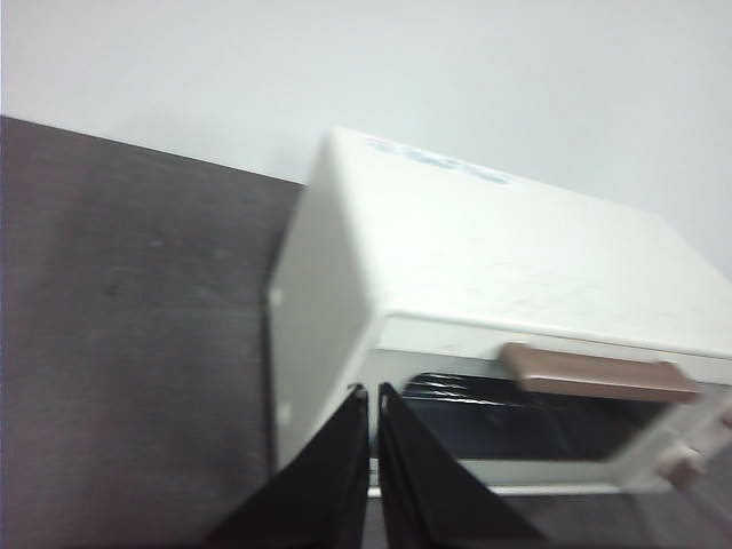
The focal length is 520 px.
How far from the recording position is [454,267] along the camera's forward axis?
29.8 cm

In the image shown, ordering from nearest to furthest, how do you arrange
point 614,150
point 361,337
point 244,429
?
1. point 361,337
2. point 244,429
3. point 614,150

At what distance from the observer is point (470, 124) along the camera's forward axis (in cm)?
71.8

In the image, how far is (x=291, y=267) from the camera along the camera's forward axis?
418 millimetres

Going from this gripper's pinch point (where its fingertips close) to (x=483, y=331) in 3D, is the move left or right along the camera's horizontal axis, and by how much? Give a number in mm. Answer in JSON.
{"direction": "right", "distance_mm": 57}

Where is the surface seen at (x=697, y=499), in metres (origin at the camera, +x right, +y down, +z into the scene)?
(0.328, 0.229, 0.530)

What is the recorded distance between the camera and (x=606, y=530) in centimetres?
45.5

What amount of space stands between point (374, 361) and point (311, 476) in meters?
0.195

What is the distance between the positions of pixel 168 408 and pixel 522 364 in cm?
26.6

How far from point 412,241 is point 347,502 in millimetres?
231

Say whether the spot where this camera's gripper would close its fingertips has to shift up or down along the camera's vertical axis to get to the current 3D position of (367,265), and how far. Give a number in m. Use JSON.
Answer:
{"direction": "up", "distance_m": 0.034}

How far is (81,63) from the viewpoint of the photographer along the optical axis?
1.914 feet

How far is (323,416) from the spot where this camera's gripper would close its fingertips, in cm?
18.5

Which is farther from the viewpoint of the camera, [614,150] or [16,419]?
[614,150]

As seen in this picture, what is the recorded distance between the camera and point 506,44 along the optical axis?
2.142 ft

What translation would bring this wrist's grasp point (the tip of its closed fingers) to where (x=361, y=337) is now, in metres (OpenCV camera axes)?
(-0.007, 0.002, 0.140)

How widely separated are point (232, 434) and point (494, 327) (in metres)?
0.228

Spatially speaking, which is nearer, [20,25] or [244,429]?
[244,429]

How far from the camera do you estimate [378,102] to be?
67.4 cm

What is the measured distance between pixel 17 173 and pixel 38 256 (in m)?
0.137

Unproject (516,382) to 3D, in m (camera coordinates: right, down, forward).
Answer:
(0.075, 0.057, 0.273)

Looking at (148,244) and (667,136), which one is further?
(667,136)

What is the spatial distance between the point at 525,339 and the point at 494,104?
1.646ft

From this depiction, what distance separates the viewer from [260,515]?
0.071m

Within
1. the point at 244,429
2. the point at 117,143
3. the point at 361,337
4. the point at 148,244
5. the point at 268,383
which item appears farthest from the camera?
the point at 117,143

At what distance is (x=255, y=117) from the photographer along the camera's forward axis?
661mm

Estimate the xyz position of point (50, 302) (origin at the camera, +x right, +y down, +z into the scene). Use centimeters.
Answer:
(-26.5, 2.3, 42.8)
